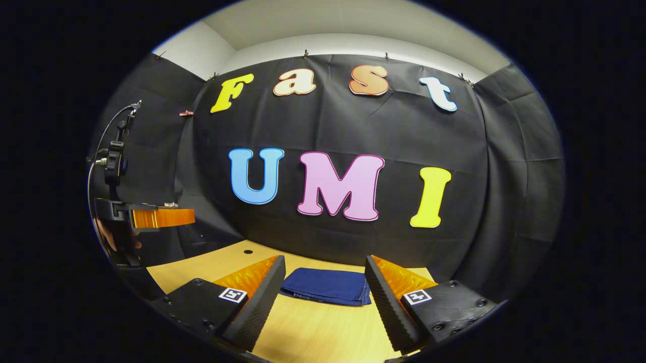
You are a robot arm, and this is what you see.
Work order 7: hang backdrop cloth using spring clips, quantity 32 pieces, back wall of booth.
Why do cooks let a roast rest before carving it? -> Resting helps the meat hold on to its juices when it is sliced.
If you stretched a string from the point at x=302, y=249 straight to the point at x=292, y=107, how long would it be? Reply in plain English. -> Approximately 858 millimetres.
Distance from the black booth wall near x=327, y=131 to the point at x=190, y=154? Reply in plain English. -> It's about 964 millimetres.
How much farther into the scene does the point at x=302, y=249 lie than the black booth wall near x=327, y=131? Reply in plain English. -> by 120 millimetres
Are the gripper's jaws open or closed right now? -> They are open
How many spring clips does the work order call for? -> 32 pieces
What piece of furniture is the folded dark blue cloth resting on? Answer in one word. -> Table
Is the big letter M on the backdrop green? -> No, the letter M is pinkish purple.
